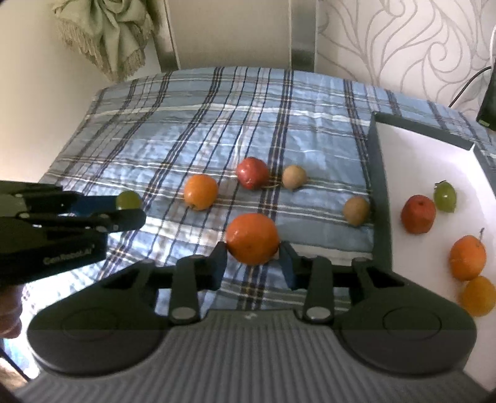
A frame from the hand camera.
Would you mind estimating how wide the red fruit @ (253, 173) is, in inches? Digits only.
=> 1.2
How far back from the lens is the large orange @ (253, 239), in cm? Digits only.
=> 13.6
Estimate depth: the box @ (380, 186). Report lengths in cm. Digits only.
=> 17.7
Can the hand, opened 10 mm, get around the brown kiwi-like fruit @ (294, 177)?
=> no
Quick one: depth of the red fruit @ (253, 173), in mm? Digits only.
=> 210
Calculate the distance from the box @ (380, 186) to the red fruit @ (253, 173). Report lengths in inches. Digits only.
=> 4.5
